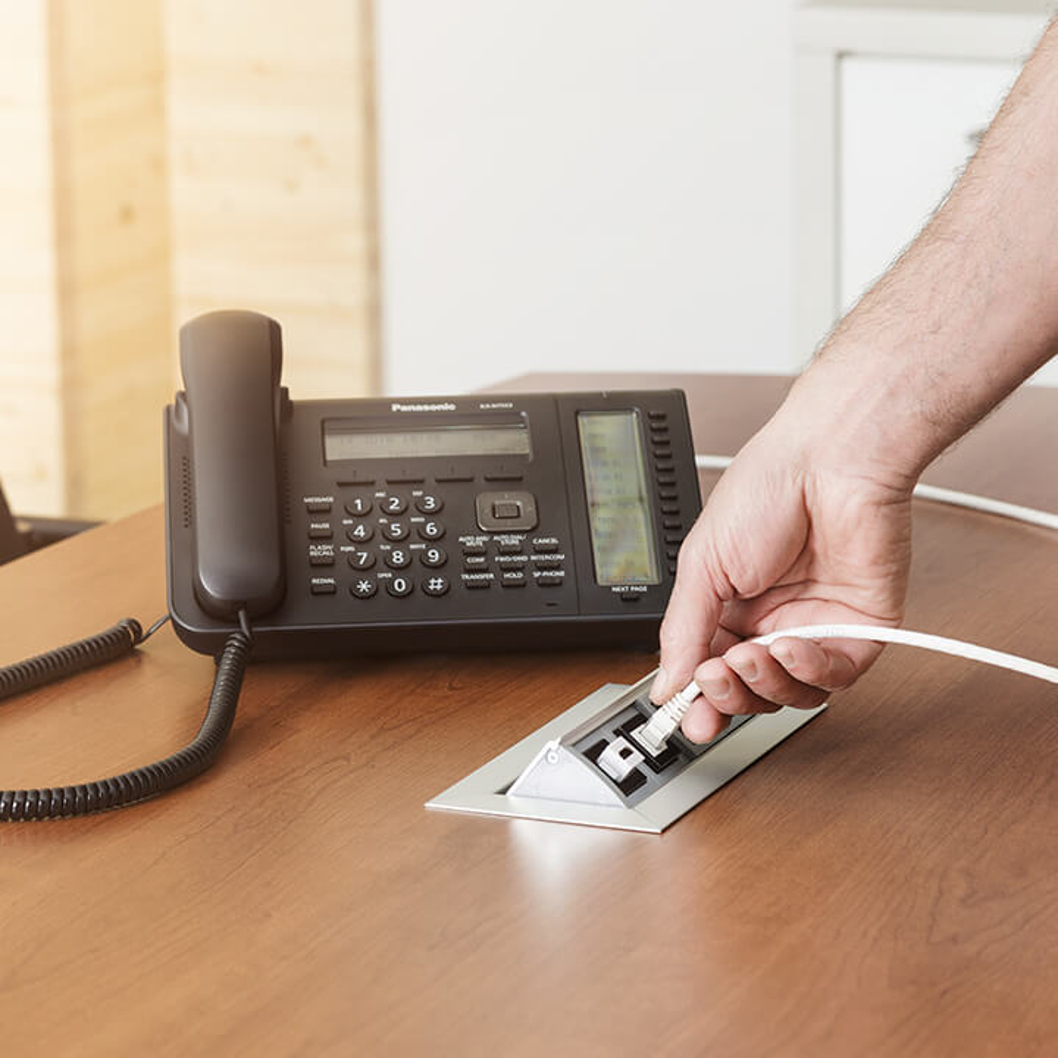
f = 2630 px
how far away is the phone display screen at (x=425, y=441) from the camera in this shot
128.9 cm.
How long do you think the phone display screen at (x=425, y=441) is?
10.0 cm.
